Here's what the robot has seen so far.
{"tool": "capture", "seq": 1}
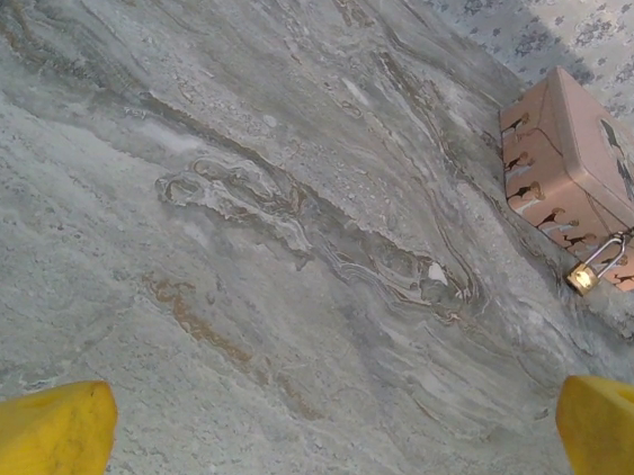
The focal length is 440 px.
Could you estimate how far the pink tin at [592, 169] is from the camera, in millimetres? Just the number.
424
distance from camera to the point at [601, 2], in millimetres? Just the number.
593
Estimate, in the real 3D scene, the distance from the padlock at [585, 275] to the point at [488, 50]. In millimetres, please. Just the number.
369
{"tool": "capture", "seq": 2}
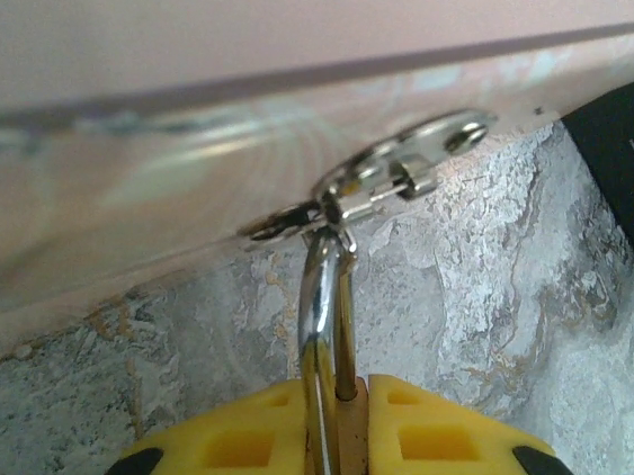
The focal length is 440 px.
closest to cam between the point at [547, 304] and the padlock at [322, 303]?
padlock at [322, 303]
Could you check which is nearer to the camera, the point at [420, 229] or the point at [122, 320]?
point at [122, 320]
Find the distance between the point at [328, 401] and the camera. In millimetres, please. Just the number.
63
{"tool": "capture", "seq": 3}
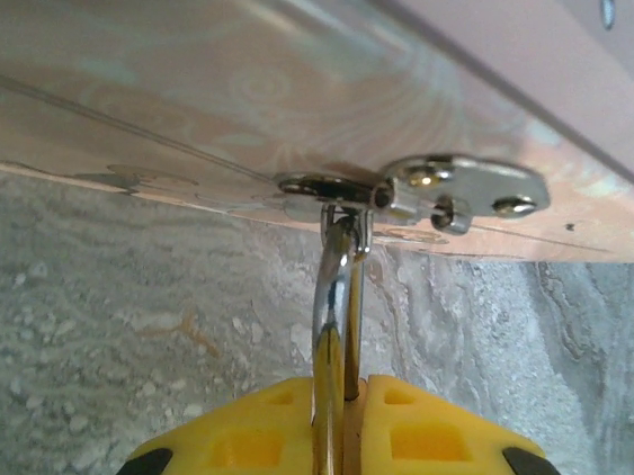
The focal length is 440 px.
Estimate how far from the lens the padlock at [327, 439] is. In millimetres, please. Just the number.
66
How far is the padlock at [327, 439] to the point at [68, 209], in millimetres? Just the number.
66
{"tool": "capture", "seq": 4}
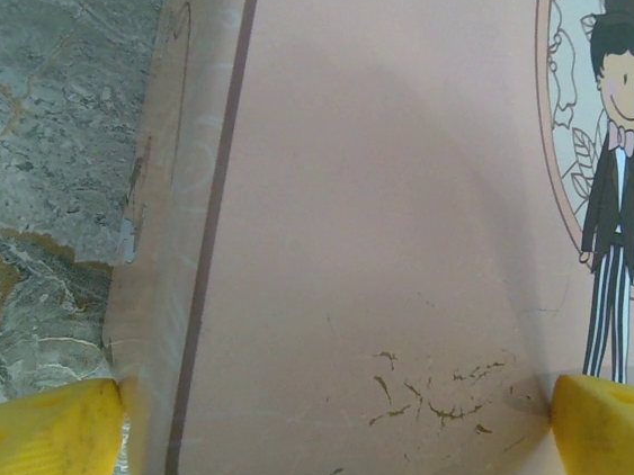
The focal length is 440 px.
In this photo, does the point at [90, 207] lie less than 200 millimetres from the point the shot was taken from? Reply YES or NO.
YES
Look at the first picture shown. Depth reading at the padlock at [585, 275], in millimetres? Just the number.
458
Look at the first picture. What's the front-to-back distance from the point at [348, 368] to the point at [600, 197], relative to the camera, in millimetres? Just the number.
166
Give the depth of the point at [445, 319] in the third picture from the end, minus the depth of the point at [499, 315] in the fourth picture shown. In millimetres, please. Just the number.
51
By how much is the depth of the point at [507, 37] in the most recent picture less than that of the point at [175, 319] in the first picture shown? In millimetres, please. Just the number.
130
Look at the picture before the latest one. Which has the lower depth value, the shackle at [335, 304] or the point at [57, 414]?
shackle at [335, 304]
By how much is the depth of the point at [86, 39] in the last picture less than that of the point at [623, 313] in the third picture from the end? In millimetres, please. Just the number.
69
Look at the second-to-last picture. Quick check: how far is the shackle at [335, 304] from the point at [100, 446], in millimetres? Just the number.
63
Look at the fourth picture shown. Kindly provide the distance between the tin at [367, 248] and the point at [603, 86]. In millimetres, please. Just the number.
73
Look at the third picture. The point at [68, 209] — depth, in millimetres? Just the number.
87
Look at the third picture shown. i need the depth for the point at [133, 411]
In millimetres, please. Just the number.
95
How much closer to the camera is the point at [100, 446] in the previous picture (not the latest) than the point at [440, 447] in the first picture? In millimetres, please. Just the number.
192
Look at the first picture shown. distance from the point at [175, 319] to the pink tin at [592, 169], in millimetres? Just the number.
410
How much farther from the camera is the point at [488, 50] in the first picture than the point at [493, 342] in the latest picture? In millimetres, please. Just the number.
558
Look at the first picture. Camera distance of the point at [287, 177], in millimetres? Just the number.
297
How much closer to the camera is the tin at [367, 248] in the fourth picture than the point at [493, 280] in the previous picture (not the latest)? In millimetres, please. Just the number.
115
